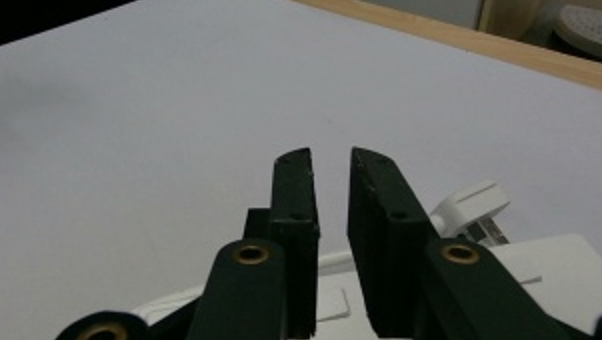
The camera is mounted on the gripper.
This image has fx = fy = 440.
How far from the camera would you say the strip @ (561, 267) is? 0.200 m
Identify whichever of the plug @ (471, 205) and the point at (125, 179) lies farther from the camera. the point at (125, 179)
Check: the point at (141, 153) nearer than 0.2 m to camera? nope
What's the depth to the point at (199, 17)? 0.515 m
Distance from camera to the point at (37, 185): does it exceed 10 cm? yep
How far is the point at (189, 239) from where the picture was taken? 0.253 m
